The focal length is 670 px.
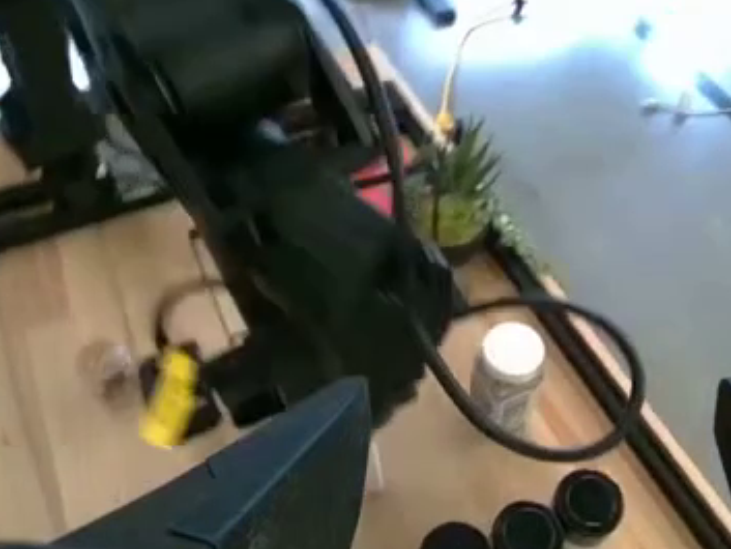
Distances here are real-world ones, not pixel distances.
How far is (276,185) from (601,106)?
6.961ft

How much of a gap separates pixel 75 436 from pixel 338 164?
0.460m

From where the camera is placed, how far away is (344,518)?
93mm

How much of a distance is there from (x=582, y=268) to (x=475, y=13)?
1.258 meters

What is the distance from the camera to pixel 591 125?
2091mm

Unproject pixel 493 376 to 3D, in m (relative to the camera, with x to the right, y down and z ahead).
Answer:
(0.093, 0.073, 0.473)

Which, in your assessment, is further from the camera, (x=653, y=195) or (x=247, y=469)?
(x=653, y=195)

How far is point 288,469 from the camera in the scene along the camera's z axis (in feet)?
0.247

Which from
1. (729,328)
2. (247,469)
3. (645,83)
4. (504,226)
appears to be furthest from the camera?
(645,83)

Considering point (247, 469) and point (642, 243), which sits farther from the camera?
point (642, 243)

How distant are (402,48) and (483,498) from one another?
2113 mm

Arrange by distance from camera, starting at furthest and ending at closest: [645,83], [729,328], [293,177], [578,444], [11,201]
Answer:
[645,83] → [729,328] → [11,201] → [578,444] → [293,177]

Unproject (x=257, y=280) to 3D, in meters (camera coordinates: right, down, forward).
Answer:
(-0.042, 0.003, 0.281)

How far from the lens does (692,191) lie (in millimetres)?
1878

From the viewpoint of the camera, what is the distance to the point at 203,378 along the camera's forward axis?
14.67 inches

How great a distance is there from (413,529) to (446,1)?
7.816 ft

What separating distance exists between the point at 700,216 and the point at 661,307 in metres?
0.381

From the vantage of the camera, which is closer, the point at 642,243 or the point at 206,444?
the point at 206,444

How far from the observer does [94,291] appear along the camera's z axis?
0.725 meters

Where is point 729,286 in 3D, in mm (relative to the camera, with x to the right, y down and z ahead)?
(970, 32, 1648)

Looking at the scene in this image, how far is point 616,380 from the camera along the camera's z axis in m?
0.602

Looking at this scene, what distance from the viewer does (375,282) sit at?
25.2cm

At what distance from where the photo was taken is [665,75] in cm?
223.8
